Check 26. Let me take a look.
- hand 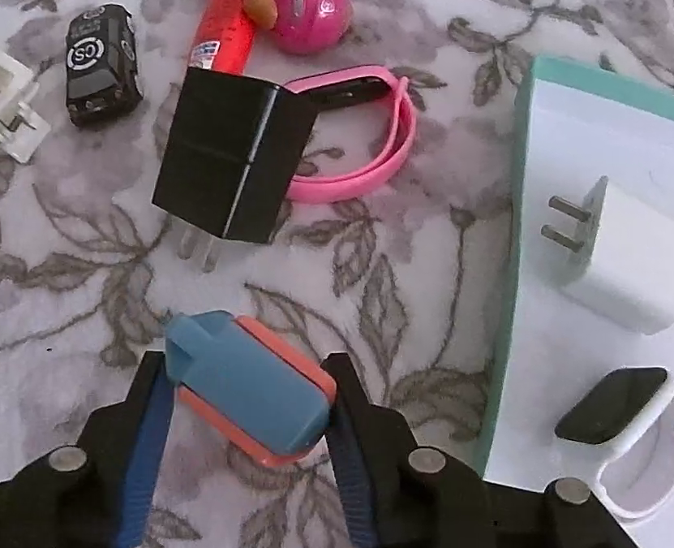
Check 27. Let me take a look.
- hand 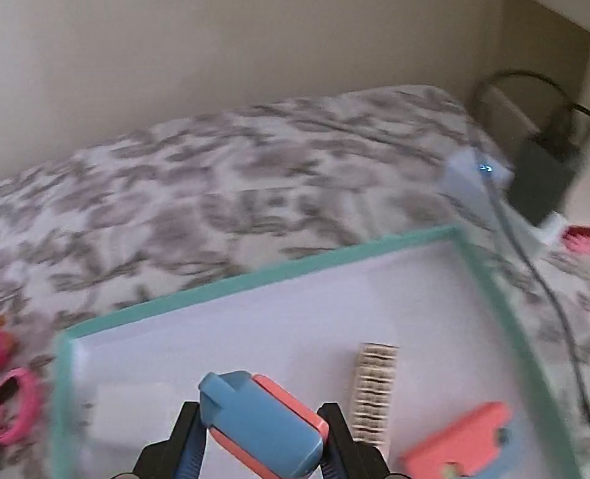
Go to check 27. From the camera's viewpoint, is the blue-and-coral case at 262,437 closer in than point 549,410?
Yes.
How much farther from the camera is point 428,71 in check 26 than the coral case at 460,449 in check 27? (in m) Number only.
0.040
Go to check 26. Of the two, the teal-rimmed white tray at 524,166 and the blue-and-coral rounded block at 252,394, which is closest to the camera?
blue-and-coral rounded block
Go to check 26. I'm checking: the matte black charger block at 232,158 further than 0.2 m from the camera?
No.
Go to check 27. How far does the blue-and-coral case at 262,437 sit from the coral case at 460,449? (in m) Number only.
0.136
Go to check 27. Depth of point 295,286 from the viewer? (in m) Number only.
0.250
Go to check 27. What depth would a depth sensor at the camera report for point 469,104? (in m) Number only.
0.517
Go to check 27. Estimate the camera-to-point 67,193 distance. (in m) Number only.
0.374
